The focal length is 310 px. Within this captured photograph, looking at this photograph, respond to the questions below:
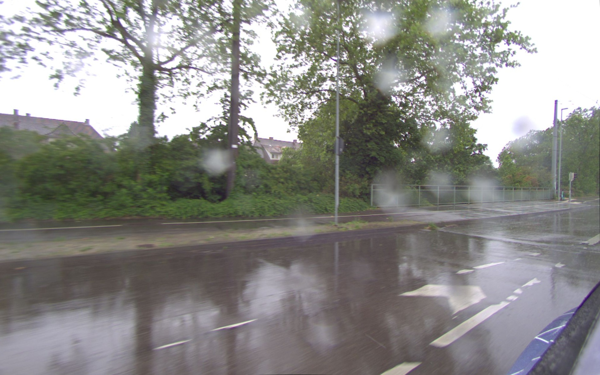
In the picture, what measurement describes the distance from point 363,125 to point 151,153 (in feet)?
36.3

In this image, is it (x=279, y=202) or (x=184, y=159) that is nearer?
(x=184, y=159)

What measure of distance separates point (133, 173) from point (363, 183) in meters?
11.1

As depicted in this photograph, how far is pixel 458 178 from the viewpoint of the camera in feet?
107

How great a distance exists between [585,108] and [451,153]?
28272 mm

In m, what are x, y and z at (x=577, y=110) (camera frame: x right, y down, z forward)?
(42.01, -10.57, 46.30)

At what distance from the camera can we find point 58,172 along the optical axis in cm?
1017

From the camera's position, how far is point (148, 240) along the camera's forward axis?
7475 millimetres

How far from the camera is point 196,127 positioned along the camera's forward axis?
16277mm

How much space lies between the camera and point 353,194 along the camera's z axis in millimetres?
17369

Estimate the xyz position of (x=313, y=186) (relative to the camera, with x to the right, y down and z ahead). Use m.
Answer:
(0.95, 0.13, 16.57)

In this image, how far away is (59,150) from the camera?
10832 millimetres

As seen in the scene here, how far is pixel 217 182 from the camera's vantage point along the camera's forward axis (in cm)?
1446

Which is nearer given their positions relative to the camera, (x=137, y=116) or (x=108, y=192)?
(x=137, y=116)

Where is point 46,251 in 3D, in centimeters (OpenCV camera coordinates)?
(-501, 129, 623)

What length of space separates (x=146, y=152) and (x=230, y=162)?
331 centimetres

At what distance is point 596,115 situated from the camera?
144 ft

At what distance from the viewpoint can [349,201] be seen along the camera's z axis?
51.2ft

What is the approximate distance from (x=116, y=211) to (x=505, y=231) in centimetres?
1351

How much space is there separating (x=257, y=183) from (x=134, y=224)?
595 centimetres

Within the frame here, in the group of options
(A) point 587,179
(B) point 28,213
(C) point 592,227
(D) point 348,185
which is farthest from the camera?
(A) point 587,179

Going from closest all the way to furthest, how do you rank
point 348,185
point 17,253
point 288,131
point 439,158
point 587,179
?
1. point 17,253
2. point 348,185
3. point 288,131
4. point 439,158
5. point 587,179

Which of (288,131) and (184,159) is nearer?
(184,159)
